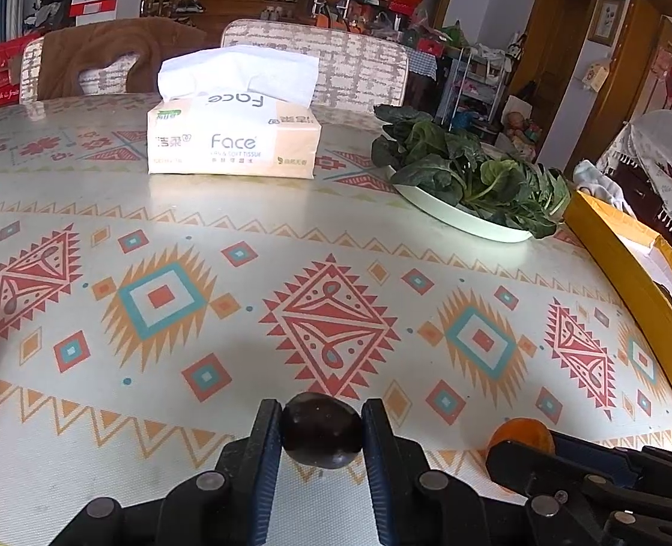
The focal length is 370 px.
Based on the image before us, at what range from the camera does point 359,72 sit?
0.721 m

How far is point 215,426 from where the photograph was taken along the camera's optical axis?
0.437 feet

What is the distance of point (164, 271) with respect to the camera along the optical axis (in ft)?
0.636

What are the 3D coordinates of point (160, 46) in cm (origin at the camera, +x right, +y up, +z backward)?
(-35.6, 48.7, -60.5)

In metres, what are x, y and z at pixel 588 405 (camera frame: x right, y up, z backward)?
(0.160, -0.078, -0.182)

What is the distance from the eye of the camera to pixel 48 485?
92 mm

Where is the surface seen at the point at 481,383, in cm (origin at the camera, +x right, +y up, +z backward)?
(7.8, -5.7, -18.0)

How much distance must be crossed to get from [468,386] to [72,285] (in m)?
0.224

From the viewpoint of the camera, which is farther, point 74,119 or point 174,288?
point 74,119

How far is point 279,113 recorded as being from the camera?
0.277 m

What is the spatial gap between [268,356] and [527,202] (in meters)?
0.251

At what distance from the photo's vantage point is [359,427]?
111 mm

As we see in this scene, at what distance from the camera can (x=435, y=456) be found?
0.142 m

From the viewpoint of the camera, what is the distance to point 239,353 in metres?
0.164

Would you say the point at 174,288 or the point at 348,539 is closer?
the point at 348,539

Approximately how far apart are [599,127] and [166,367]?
2871 millimetres

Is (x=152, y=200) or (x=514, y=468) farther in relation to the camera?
(x=152, y=200)

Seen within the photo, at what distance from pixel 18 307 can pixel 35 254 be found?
4.8 cm

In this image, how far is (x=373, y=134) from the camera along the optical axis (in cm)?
45.9

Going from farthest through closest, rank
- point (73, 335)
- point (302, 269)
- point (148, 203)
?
1. point (148, 203)
2. point (302, 269)
3. point (73, 335)

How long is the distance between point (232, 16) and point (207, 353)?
3.757m

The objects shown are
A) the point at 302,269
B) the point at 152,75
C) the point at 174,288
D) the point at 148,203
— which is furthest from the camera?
the point at 152,75

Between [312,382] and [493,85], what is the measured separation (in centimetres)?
399.7
